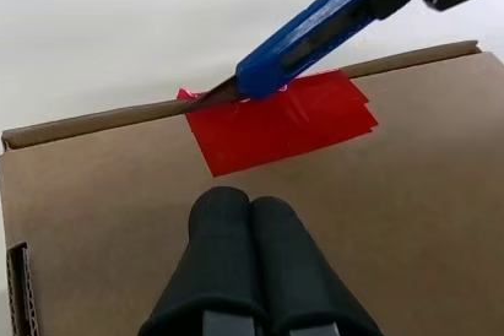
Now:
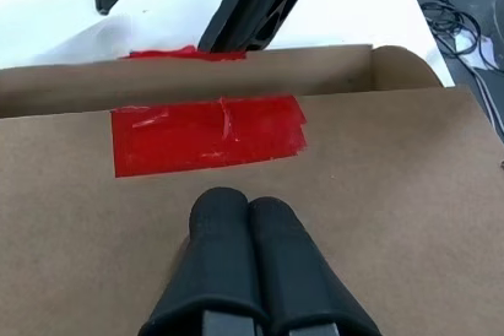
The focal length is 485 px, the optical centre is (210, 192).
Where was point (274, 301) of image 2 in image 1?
on the gripper
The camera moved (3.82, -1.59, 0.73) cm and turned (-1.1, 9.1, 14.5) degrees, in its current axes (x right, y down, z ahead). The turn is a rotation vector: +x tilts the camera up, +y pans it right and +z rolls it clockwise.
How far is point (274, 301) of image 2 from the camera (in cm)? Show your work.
In image 1: it moves with the camera, so can't triangulate
Estimated depth: about 6.4 cm
